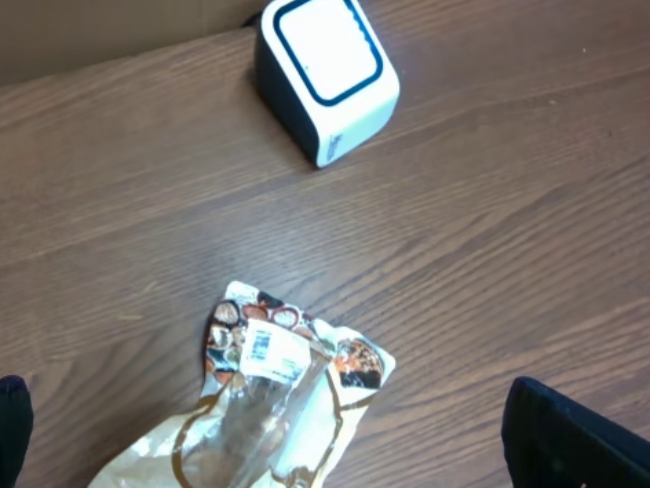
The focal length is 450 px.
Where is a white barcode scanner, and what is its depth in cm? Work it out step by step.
Location: (328, 82)
Opposite edges: (268, 104), (374, 34)
Apparent size = sqrt((374 - 268)**2 + (104 - 34)**2) = 127 px
Physical size ~ 10.4 cm
Distance = focal length * physical size / apparent size = 450 * 10.4 / 127 = 36.9 cm
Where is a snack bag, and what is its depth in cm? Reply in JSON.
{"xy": [296, 372], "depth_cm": 33.2}
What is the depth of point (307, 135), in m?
0.38
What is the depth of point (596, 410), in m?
0.37
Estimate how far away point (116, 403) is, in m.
0.34
